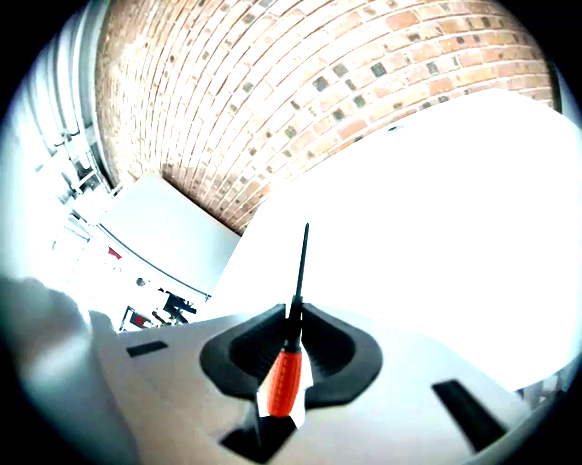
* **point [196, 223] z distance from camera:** 81.5 centimetres.
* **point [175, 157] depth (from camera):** 61.3 centimetres.
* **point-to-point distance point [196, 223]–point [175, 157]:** 44.9 centimetres.
